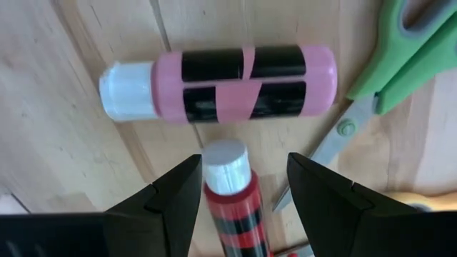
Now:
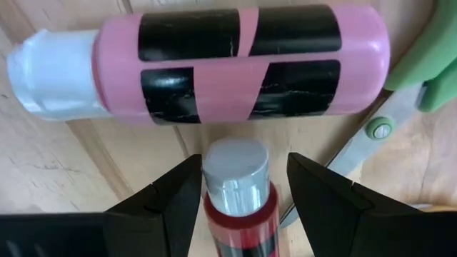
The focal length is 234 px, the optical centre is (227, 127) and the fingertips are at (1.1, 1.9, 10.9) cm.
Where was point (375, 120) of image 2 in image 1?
[343, 121]
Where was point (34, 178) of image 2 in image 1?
[85, 169]
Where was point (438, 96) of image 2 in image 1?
[384, 103]
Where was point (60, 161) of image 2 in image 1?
[106, 156]
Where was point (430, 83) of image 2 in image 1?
[379, 94]
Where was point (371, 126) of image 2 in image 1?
[340, 126]
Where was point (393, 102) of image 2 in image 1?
[354, 108]
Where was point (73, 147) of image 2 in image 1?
[117, 144]
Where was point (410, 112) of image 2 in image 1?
[368, 115]
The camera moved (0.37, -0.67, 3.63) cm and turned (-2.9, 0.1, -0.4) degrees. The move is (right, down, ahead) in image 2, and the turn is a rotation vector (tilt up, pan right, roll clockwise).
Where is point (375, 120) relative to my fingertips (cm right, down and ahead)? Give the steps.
In image 1: (343, 121)
Lens distortion: small
Corrected for the turn = (343, 121) rotated by (2.9, -0.1, 0.4) degrees = (343, 110)
Disparity in x = 343 − 375 = -32 px
Pixels from centre = 343 − 227 = 116 px
Depth = (focal length × move right − pixels from centre × move ahead) / disparity = (234 × 0.37 − 116 × 3.63) / (-32) = (86.58 − 421.08) / (-32) = -334.5 / (-32) = 10.5 cm
Right of the camera = (x − centre x) × depth / focal length = (375 − 227) × 10.5 / 234 = 6.6 cm
Down from the camera = (y − centre y) × depth / focal length = (120 − 127) × 10.5 / 234 = -0.3 cm
Offset = (right, down, depth) − fingertips = (6.6, -0.3, 10.5) − (1.1, 1.9, 10.9) = (5.5, -2.2, -0.4) cm
Between the fingers? no
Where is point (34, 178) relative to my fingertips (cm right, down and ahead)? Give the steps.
In image 1: (85, 169)
Lens distortion: small
Corrected for the turn = (85, 169) rotated by (2.9, -0.1, 0.4) degrees = (85, 156)
Disparity in x = 85 − 34 = 51 px
Pixels from centre = 85 − 227 = -142 px
Depth = (focal length × move right − pixels from centre × move ahead) / disparity = (234 × 0.37 − (-142) × 3.63) / 51 = (86.58 − (-515.46)) / 51 = 602.04 / 51 = 11.8 cm
Right of the camera ≈ -9.9 cm
Down from the camera ≈ 2.6 cm
Offset = (right, down, depth) − fingertips = (-9.9, 2.6, 11.8) − (1.1, 1.9, 10.9) = (-11.0, 0.7, 0.9) cm
Between the fingers? no
